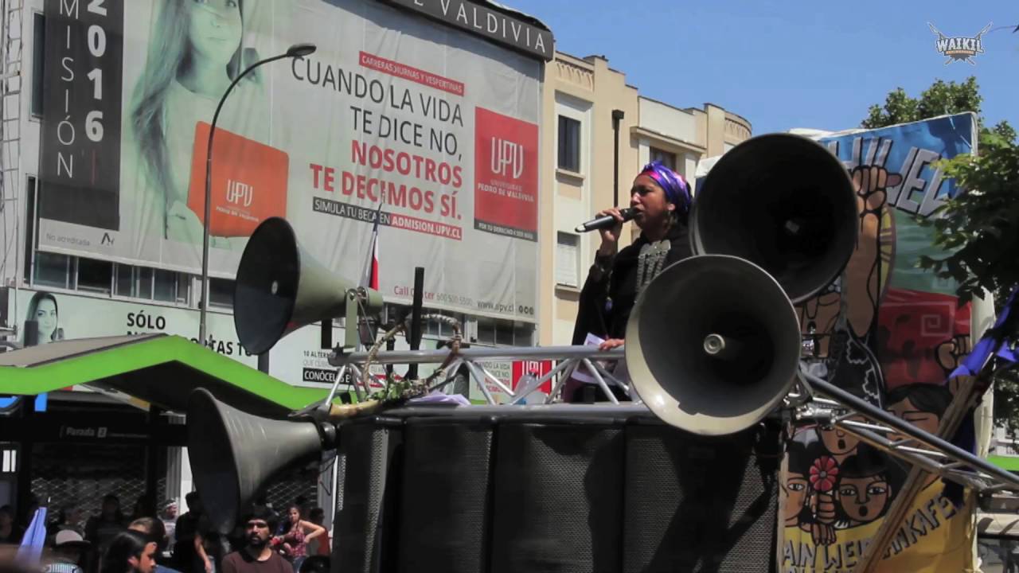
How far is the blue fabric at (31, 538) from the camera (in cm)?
690.6
